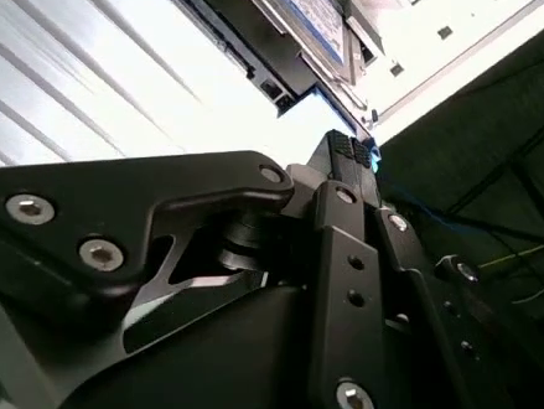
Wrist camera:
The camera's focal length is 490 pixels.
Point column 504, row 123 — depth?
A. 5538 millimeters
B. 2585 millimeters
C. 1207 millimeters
C.
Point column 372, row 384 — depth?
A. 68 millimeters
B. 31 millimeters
A.
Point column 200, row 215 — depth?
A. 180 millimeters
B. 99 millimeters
B.
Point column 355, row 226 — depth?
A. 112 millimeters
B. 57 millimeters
A.
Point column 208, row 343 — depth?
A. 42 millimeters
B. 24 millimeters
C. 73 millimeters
C.
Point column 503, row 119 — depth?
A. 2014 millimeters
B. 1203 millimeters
B.
